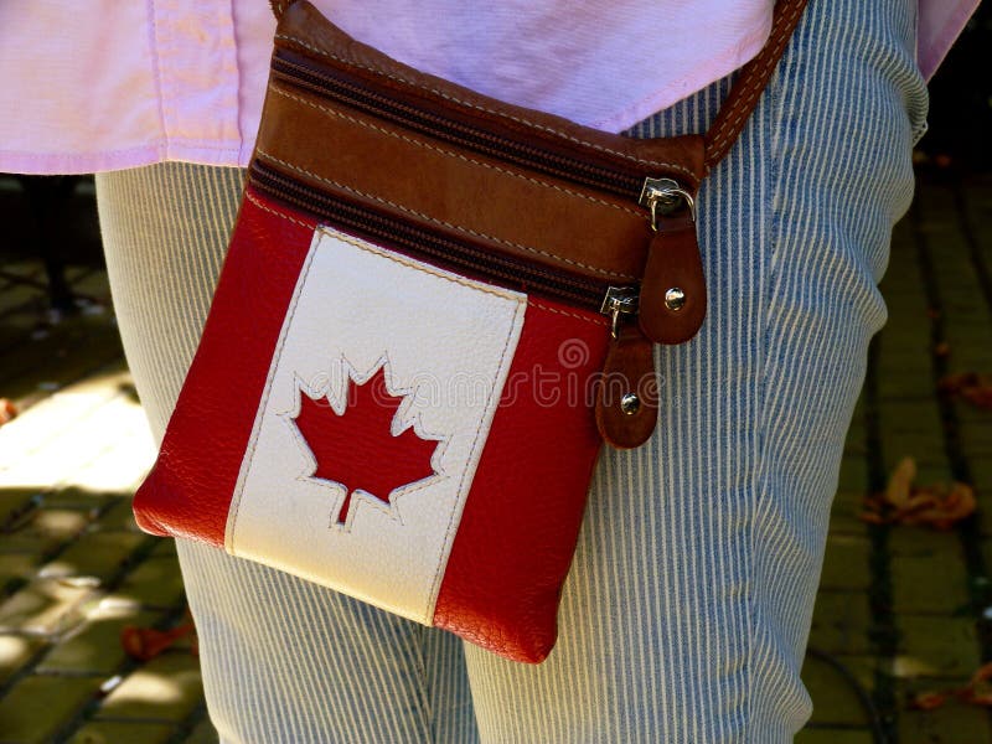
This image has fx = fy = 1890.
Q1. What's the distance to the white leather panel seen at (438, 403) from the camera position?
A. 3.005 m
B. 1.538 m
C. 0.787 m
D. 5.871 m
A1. C

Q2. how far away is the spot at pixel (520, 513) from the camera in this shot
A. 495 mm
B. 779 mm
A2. B

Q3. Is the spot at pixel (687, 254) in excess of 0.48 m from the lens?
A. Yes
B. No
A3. A

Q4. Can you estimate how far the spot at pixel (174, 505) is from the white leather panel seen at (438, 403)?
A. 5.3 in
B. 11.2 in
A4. A

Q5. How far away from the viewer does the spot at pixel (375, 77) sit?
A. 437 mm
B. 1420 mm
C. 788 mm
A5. C

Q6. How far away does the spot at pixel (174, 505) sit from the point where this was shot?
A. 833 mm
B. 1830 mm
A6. A

